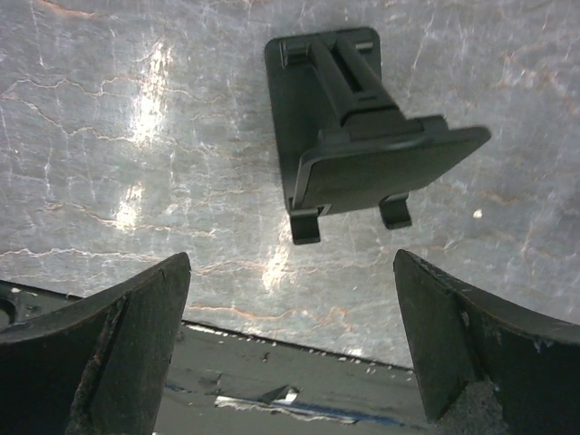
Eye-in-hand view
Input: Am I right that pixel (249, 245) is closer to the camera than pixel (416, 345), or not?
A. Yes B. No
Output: B. No
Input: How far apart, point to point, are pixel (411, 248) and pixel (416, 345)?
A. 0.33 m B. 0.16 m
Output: B. 0.16 m
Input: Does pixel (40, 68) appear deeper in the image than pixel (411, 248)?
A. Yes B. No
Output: B. No
